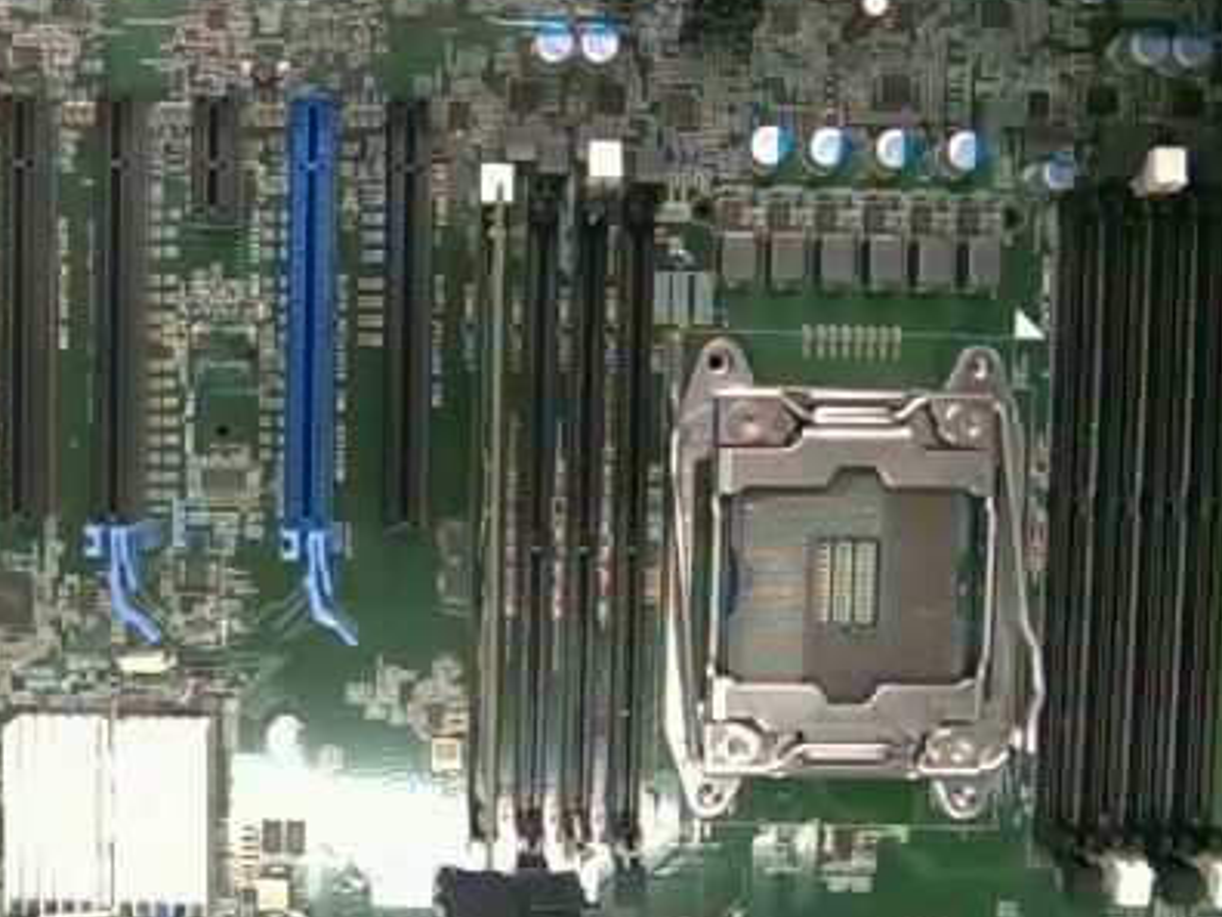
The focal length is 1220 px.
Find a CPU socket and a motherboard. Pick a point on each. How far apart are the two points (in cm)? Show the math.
CPU socket: at (843, 615), depth ≈ 26.1 cm
Motherboard: at (473, 393), depth ≈ 26.2 cm
Difference in the image plane ≈ 9.3 cm
Depth difference = 26.2 - 26.1 = 0.1 cm
Total distance = √(difference in the image plane² + depth difference²) = √(9.3² + 0.1²) = 9.3 cm
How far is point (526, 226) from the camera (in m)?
0.259
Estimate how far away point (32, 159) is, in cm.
25.4
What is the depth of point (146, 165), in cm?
26.0
